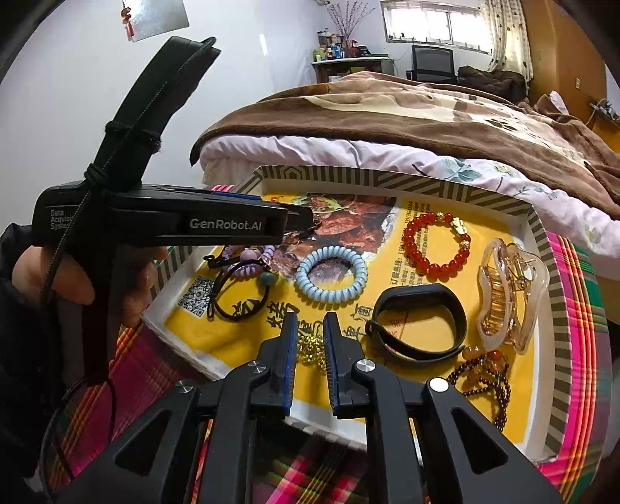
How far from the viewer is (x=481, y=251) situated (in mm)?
173

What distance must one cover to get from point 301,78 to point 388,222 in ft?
7.60

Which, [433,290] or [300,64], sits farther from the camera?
[300,64]

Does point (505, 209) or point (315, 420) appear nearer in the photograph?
point (315, 420)

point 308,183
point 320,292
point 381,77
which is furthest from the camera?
point 381,77

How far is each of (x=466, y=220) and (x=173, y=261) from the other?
293 mm

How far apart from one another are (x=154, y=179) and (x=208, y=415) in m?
1.43

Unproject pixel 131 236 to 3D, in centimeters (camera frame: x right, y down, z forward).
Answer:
(-6.9, -0.9, 7.5)

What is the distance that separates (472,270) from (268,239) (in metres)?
0.16

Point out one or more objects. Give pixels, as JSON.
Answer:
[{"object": "gold chain", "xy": [310, 351]}, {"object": "black band", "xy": [419, 321]}, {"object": "red bracelet", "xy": [435, 243]}, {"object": "blue coil tie", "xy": [331, 278]}]

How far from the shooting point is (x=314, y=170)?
26.3cm

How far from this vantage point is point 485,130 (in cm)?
50.0

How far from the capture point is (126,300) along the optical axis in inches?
4.20

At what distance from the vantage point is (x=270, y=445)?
0.11 m

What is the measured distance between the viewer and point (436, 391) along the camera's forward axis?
0.06 meters

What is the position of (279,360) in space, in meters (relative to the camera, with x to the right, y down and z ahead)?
(-0.011, 0.038, 0.085)

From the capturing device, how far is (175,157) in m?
1.16

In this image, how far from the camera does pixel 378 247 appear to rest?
198mm
